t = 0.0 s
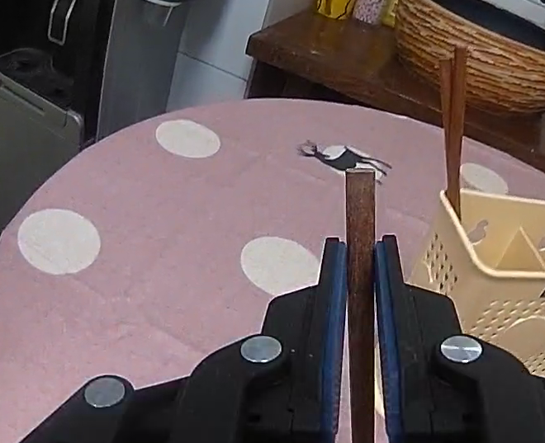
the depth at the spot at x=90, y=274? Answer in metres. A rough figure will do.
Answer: about 0.36 m
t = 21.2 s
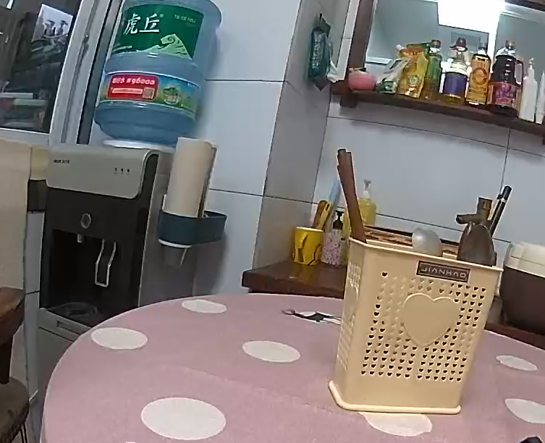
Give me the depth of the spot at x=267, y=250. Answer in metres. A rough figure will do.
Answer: about 1.19 m
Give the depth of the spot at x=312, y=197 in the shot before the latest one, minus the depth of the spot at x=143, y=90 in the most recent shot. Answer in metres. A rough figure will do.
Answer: -0.46 m
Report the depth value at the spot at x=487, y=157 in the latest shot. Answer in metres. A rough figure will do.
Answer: about 1.27 m
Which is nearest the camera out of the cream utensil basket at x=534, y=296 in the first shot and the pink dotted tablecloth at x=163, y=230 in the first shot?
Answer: the cream utensil basket
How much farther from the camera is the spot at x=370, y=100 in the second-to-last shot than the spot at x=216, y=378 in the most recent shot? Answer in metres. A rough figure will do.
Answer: 0.38 m
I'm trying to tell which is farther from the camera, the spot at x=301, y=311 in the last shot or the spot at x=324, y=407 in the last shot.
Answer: the spot at x=301, y=311 in the last shot
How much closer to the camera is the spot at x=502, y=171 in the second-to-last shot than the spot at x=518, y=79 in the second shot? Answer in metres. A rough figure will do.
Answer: 0.49 m
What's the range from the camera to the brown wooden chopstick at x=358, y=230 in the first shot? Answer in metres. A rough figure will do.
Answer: about 0.12 m
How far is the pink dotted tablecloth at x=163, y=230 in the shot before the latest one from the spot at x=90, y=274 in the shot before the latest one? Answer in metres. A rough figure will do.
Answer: about 0.08 m
